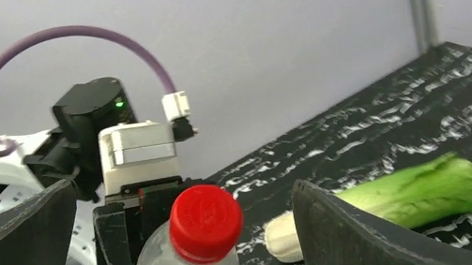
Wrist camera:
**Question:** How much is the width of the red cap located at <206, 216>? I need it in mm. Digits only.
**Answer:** 31

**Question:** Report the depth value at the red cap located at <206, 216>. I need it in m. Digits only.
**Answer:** 0.158

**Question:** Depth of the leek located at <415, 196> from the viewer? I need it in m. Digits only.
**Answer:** 0.487

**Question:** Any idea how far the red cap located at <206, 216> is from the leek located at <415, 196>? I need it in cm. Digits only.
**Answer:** 44.3

